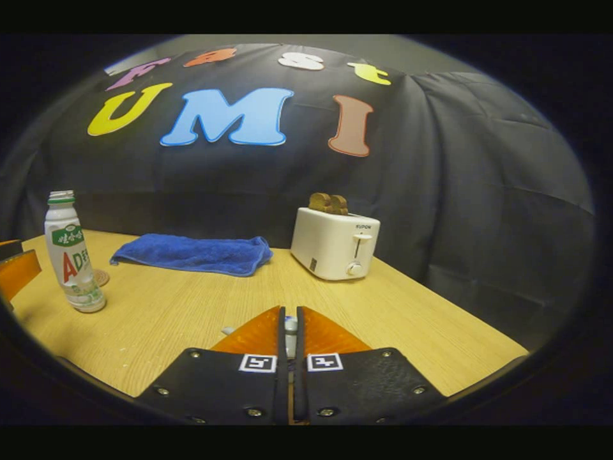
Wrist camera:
Between the point at [227, 101] and the point at [154, 306], the one more in the foreground is the point at [154, 306].
The point at [428, 124] and the point at [188, 303] sit about 89.8 centimeters from each other.
Given the point at [135, 130] and the point at [428, 124], the farther one from the lens is the point at [428, 124].
